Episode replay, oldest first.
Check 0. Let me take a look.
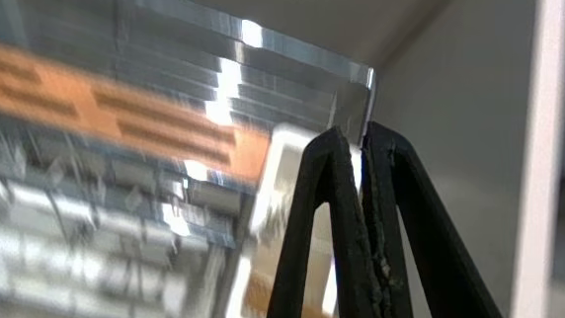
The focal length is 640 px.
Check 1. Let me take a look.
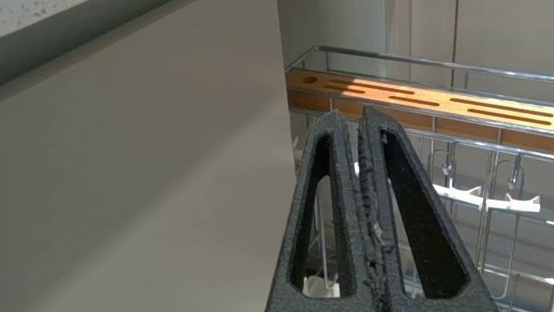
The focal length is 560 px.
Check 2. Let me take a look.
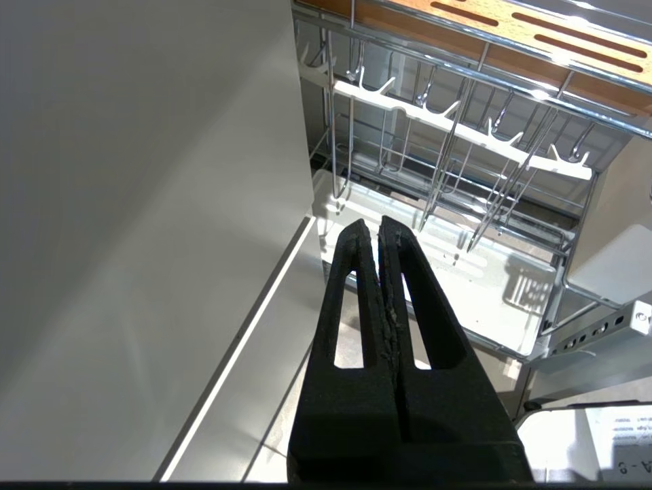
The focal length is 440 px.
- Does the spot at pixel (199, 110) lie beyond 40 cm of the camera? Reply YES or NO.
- NO
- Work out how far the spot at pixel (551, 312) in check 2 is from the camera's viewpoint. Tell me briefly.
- About 65 cm from the camera.
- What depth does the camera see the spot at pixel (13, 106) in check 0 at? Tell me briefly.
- The depth is 50 cm.
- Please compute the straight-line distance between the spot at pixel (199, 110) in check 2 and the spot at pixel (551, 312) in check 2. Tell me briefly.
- That's roughly 62 cm.
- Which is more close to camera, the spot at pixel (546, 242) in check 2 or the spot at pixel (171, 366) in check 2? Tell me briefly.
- It's the spot at pixel (171, 366) in check 2.
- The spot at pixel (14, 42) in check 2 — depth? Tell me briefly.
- It's roughly 12 cm from the lens.
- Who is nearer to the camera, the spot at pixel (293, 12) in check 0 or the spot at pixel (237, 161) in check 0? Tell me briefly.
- Closer: the spot at pixel (237, 161) in check 0
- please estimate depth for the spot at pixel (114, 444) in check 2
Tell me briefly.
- It's about 28 cm away.
